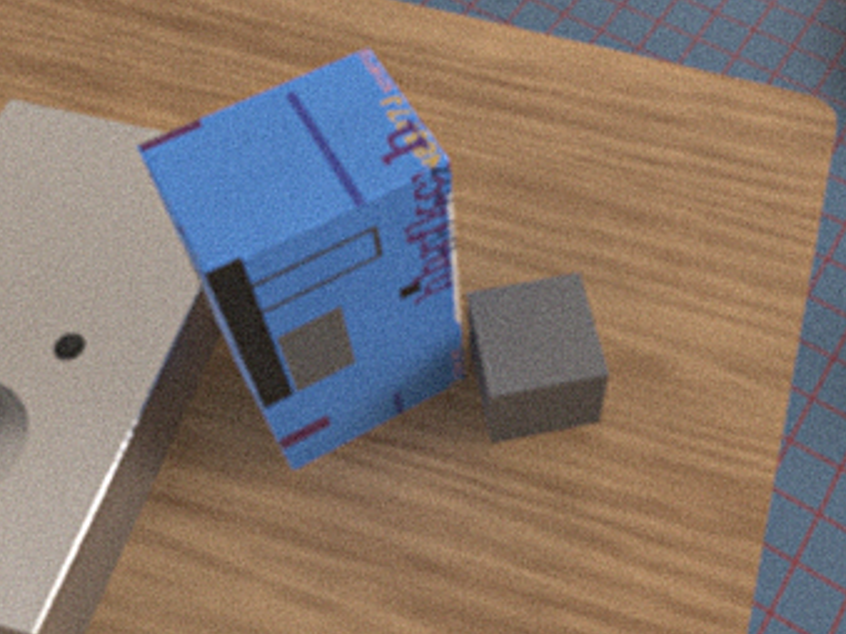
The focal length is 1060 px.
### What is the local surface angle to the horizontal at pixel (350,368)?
approximately 90°

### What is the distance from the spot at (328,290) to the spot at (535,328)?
approximately 9 cm

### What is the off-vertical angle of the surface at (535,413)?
approximately 0°

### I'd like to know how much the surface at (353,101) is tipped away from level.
approximately 0°

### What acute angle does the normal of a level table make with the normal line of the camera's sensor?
approximately 29°

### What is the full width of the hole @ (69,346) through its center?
approximately 1 cm

